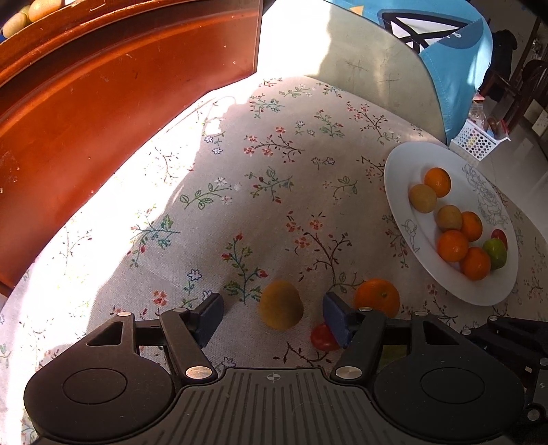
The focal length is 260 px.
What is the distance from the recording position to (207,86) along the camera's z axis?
0.274m

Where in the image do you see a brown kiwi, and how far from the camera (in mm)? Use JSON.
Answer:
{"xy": [281, 305], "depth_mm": 150}

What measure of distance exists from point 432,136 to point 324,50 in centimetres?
19.5

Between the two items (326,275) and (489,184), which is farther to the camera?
(489,184)

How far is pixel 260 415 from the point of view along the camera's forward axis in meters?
0.044

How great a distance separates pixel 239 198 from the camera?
0.695 feet

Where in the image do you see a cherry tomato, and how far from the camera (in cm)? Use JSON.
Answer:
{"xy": [322, 337], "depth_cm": 14.9}

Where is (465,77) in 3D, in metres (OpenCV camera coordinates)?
(0.239, -0.200, 0.207)

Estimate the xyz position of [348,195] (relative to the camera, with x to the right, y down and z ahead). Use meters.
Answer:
(0.066, -0.037, 0.223)

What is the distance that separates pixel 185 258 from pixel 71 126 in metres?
0.152

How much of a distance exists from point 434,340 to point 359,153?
226 mm

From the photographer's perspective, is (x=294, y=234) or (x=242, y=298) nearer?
(x=242, y=298)

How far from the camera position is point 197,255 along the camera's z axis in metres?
0.181

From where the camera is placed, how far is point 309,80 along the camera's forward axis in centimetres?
32.0

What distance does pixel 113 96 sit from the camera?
0.169 m

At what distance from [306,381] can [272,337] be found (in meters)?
0.107

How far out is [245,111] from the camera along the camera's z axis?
271 millimetres

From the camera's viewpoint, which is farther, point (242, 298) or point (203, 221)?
point (203, 221)

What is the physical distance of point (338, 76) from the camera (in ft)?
1.011
